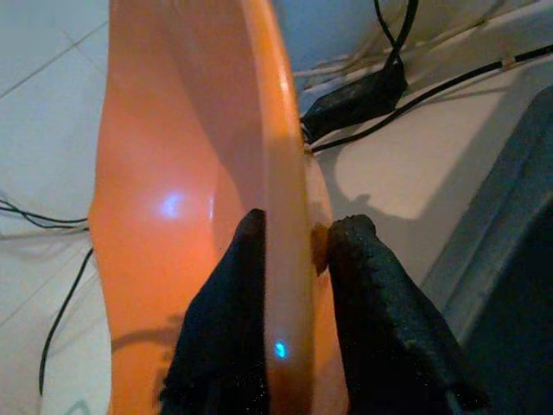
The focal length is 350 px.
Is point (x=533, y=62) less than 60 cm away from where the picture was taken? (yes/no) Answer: Yes.
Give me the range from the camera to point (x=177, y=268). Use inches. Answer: Around 8.1 in.
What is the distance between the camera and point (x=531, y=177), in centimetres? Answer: Around 21.0 cm.
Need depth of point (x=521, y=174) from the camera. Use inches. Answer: Around 8.6 in.
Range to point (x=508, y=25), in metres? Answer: Around 0.315 m.
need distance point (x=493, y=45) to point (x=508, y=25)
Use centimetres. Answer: Around 1.8 cm.
